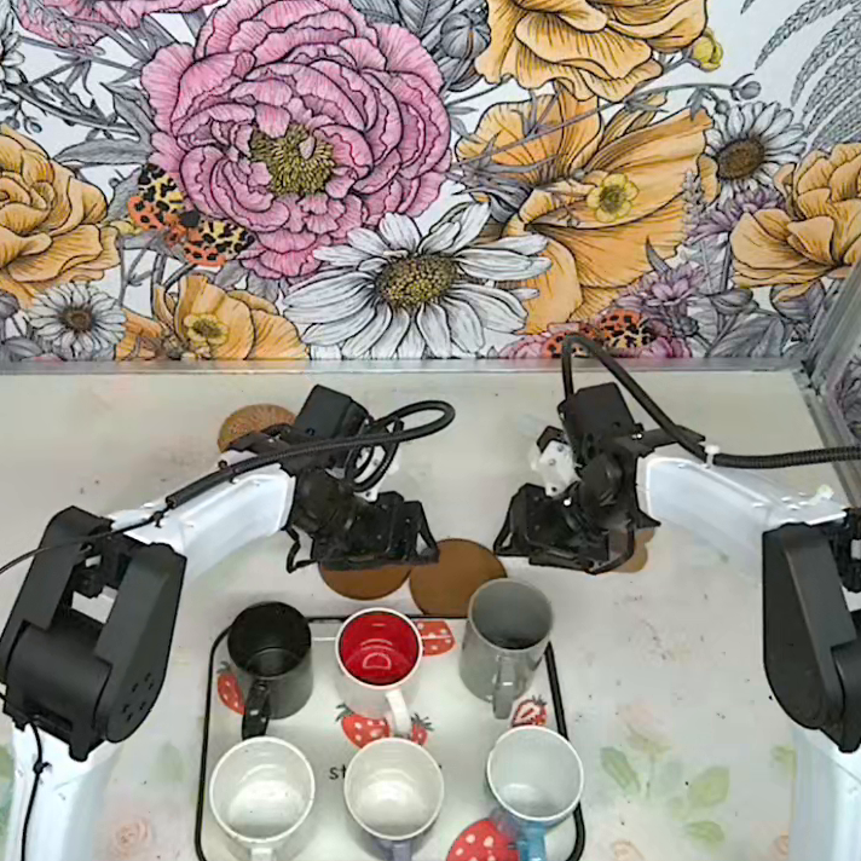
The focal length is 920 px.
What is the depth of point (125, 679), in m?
0.562
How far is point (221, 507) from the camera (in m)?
0.668
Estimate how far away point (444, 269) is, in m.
1.174
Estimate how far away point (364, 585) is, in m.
1.026
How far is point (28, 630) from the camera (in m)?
0.575
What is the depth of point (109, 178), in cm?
107.3
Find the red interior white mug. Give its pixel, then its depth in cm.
(377, 651), 94.9 cm
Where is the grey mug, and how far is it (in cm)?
(501, 649), 84.1 cm
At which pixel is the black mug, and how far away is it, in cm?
(270, 646), 93.3 cm
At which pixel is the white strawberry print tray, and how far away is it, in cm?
(457, 726), 92.9 cm
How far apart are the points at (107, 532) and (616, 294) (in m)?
0.844
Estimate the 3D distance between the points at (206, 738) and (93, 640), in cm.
35.8
